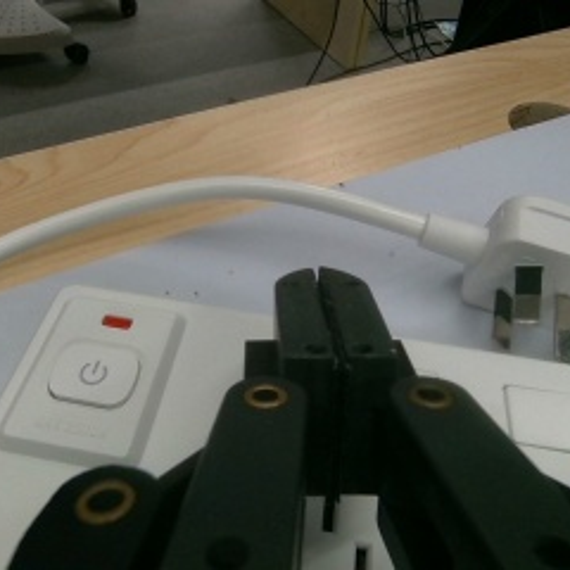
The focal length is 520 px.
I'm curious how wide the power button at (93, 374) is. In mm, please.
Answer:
18 mm.
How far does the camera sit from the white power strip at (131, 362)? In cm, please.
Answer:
11.1 cm.
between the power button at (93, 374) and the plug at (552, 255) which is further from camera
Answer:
The plug.
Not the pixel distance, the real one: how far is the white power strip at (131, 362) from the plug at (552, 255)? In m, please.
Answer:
0.107 m.
